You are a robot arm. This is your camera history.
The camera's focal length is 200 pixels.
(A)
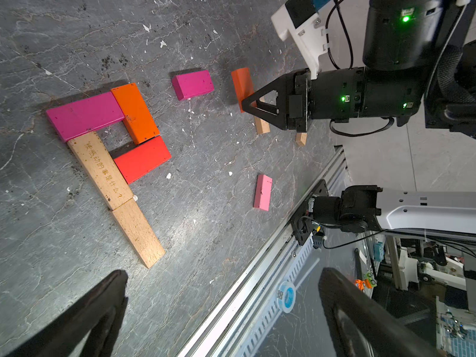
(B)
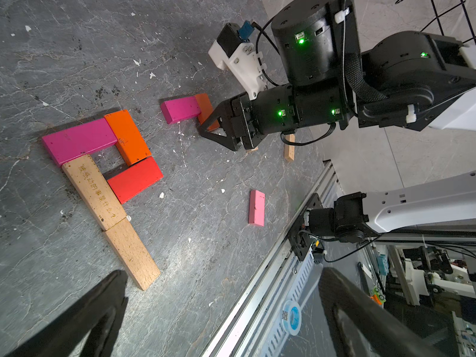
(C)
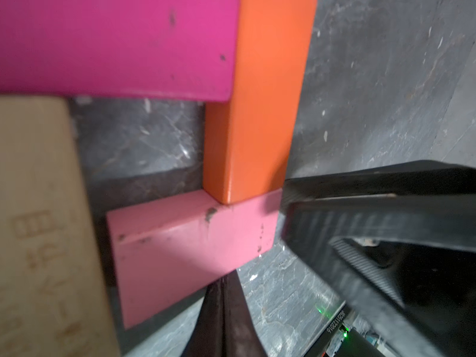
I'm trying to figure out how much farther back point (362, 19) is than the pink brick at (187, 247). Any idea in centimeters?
4.3 cm.

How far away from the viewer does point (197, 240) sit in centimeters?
6.0 cm.

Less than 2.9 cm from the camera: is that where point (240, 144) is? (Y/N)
N.

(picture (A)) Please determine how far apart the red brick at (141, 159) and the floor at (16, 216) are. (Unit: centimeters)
11.0 cm.

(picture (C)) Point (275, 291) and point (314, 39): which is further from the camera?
Point (275, 291).

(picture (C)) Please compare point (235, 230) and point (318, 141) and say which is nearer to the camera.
Point (235, 230).

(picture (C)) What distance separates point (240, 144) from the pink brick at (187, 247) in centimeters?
3.2 cm.

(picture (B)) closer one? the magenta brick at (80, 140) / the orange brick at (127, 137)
The magenta brick.

